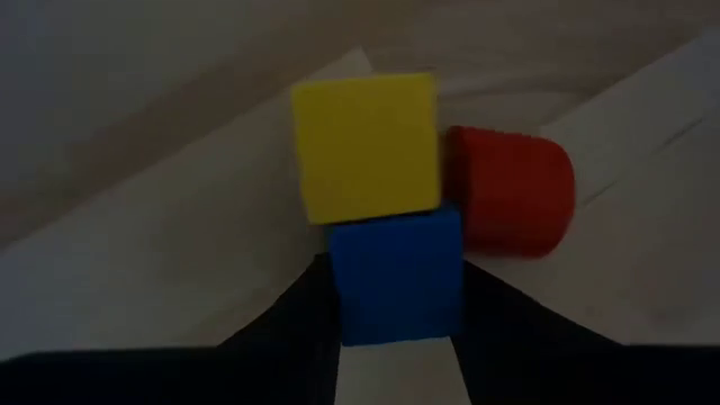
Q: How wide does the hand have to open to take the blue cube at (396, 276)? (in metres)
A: 0.029 m.
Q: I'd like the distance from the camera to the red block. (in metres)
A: 0.088 m.
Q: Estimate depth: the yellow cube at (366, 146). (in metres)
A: 0.075 m.
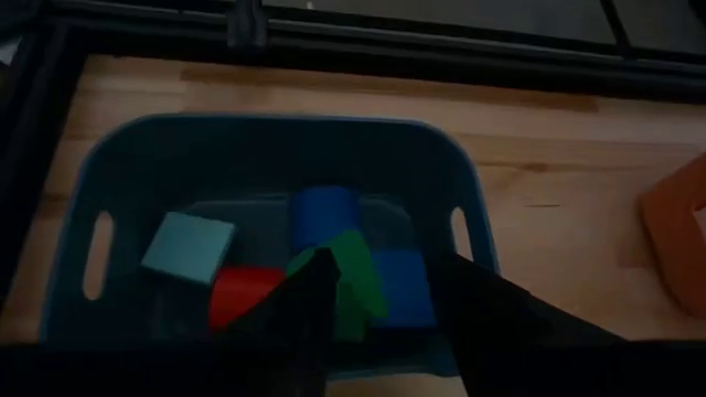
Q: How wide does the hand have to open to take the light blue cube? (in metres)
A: 0.033 m.
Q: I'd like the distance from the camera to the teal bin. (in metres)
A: 0.152 m.
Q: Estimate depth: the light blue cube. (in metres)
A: 0.162 m.
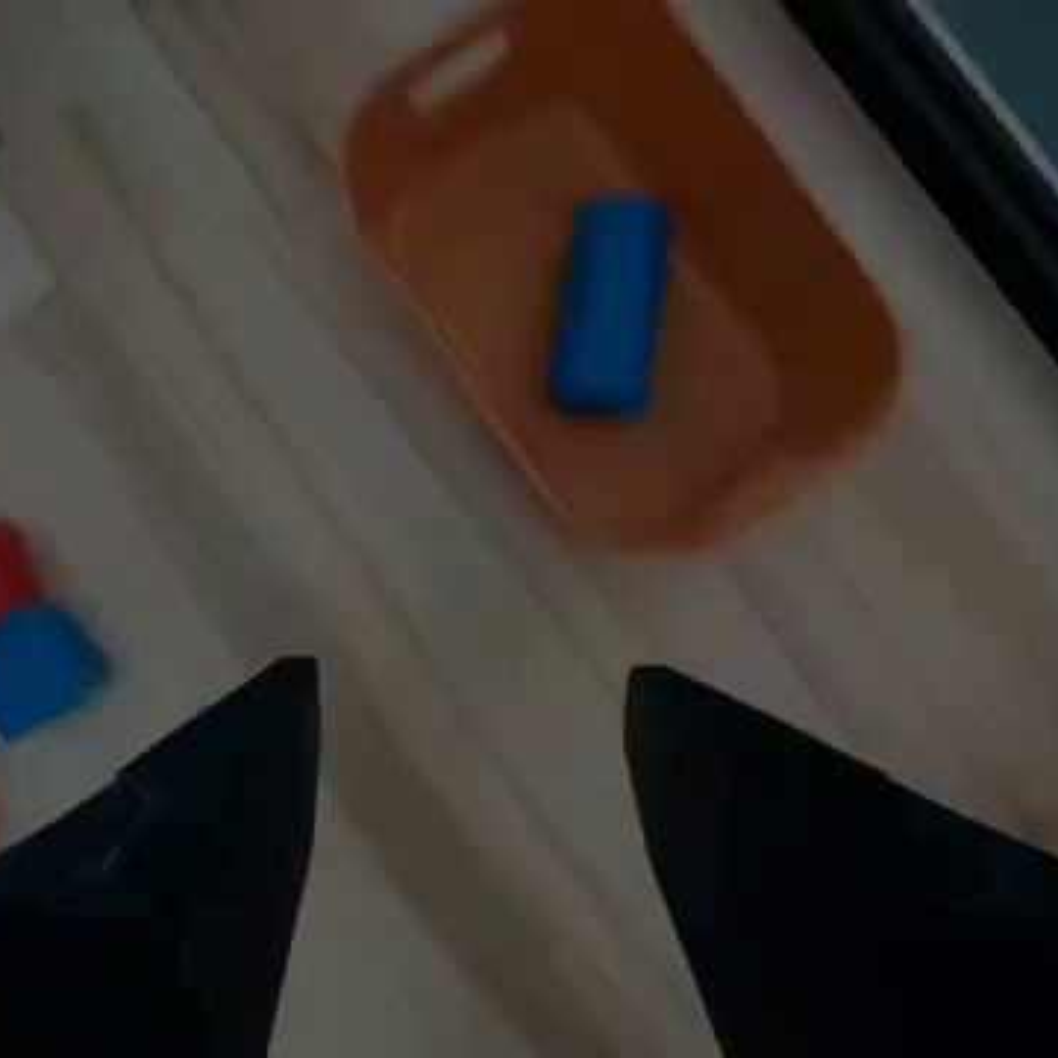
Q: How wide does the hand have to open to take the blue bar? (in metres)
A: 0.032 m.
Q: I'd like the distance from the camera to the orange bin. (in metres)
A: 0.294 m.
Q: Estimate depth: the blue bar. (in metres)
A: 0.287 m.
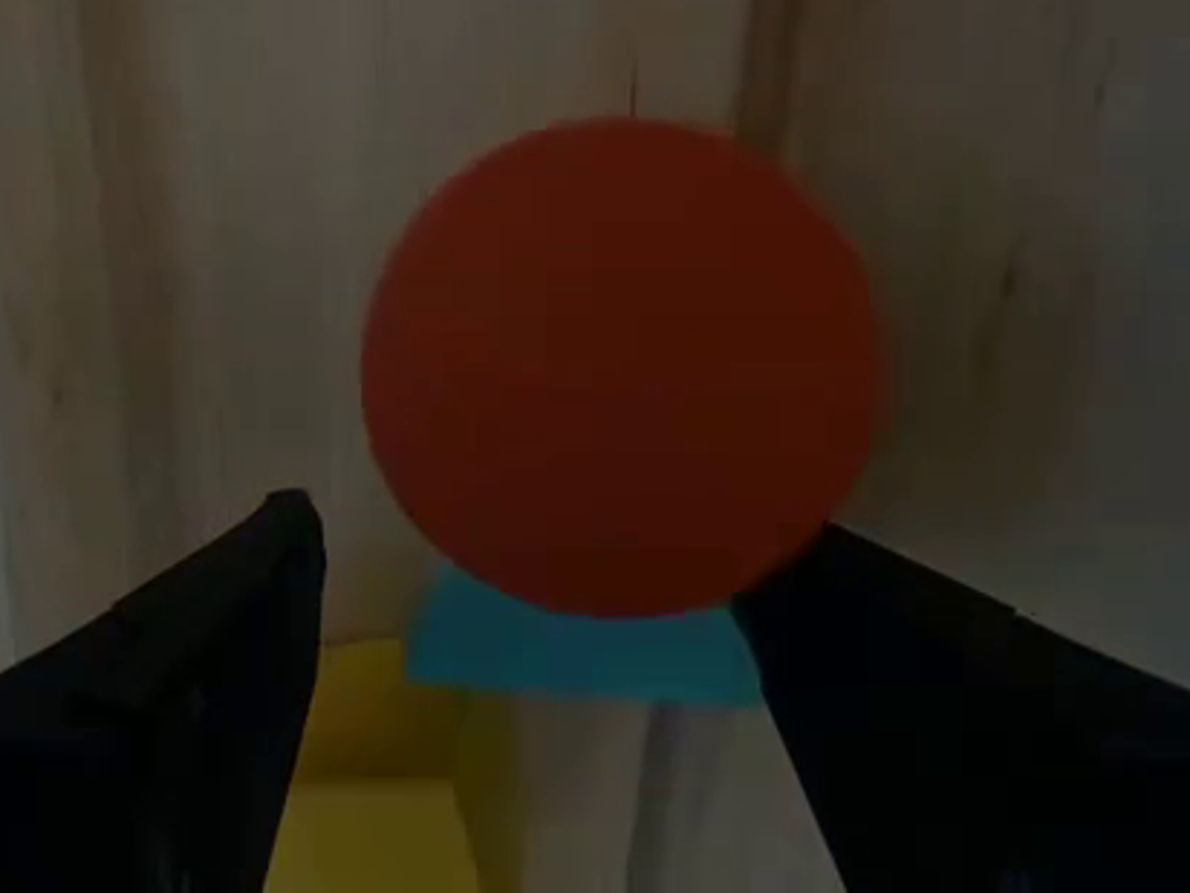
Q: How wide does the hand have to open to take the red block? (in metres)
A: 0.029 m.
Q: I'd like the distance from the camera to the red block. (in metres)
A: 0.053 m.
